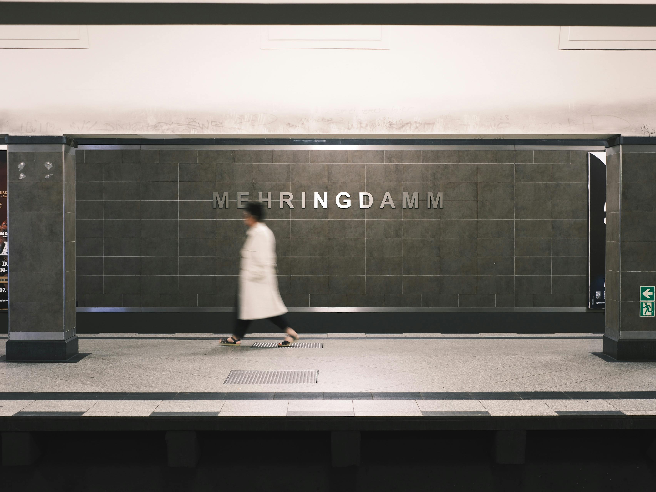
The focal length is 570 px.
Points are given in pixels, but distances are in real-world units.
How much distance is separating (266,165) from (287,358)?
346 cm

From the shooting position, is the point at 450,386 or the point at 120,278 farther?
the point at 120,278

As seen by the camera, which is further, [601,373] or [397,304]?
[397,304]

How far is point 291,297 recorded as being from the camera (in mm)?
8942

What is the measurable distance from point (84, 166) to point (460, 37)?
19.4 feet

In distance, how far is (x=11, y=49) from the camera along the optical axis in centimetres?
635

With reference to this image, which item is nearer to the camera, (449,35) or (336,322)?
(449,35)

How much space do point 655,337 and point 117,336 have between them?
7.01 meters

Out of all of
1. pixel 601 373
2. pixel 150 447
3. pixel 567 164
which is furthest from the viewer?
pixel 567 164

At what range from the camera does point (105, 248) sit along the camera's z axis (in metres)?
8.93

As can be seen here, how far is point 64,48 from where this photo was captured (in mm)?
6347

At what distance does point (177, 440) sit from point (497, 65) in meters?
4.97

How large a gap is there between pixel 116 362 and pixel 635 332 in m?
5.83

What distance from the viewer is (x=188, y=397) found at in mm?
4831

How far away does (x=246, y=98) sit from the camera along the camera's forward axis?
6400mm

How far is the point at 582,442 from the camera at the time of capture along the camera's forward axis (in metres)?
4.68

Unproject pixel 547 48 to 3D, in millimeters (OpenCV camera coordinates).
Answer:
(2408, -2168, 6199)

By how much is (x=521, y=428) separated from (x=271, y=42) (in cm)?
461

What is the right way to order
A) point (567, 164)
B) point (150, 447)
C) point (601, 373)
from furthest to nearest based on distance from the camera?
point (567, 164)
point (601, 373)
point (150, 447)

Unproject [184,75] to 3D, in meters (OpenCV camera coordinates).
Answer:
(-1.60, -1.90, 6.37)

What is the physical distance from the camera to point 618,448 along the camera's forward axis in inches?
185

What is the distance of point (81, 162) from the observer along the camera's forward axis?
8852mm

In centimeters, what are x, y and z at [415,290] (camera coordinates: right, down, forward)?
(137, 69, 894)
